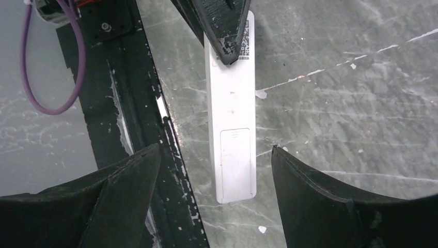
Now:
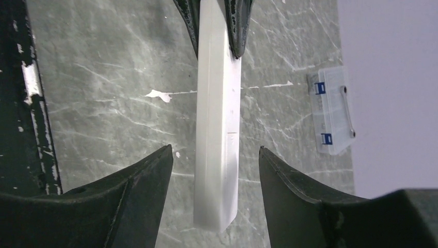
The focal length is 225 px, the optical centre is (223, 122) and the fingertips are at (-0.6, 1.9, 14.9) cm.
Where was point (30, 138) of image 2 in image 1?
[166, 146]
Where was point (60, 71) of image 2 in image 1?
[175, 95]
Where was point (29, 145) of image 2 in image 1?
[167, 151]
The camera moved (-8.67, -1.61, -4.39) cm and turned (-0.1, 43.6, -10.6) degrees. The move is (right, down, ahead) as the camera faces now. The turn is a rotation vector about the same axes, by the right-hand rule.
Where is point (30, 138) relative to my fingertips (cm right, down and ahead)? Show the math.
Same point in image 1: (166, 146)
Lens distortion: small
Without the rotation = (166, 146) rotated by (0.1, -43.6, 10.6) degrees = (-142, 120)
Parallax in x = -142 - 30 = -172 px
Pixels from centre = -142 - 223 = -365 px
Depth = (focal length × move right - pixels from centre × move ahead) / parallax = (225 × (-8.67) - (-365) × (-4.39)) / (-172) = (-1950.75 - 1602.35) / (-172) = -3553.1 / (-172) = 20.7 cm
Right of the camera ≈ -18.0 cm
Down from the camera ≈ 1.4 cm
Offset = (right, down, depth) - fingertips = (-18.0, 1.4, 20.7) - (-0.6, 1.9, 14.9) = (-17.4, -0.5, 5.8) cm
Between the fingers? no
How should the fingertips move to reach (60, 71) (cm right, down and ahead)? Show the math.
Same point in image 1: (175, 95)
Lens distortion: small
Without the rotation = (175, 95) rotated by (0.1, -43.6, 10.6) degrees = (-90, 37)
Parallax in x = -90 - 60 = -150 px
Pixels from centre = -90 - 223 = -313 px
Depth = (focal length × move right - pixels from centre × move ahead) / parallax = (225 × (-8.67) - (-313) × (-4.39)) / (-150) = (-1950.75 - 1374.07) / (-150) = -3324.82 / (-150) = 22.2 cm
Right of the camera ≈ -16.3 cm
Down from the camera ≈ -5.2 cm
Offset = (right, down, depth) - fingertips = (-16.3, -5.2, 22.2) - (-0.6, 1.9, 14.9) = (-15.7, -7.1, 7.3) cm
Between the fingers? no
